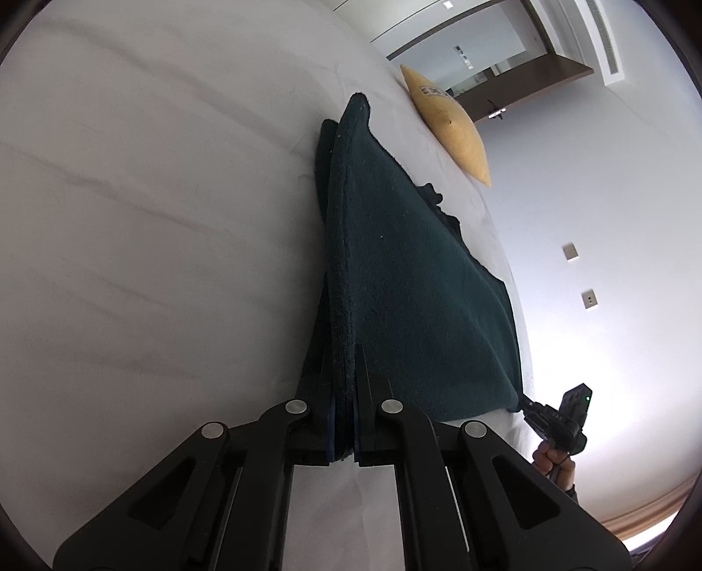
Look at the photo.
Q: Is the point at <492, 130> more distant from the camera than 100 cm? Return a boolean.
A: True
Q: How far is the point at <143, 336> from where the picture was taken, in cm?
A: 8.1 cm.
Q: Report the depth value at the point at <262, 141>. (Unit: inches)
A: 6.5 in.
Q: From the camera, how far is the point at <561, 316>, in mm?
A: 1335 mm.
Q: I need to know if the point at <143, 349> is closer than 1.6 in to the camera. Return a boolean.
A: False
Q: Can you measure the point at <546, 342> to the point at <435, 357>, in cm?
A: 176.3 cm.
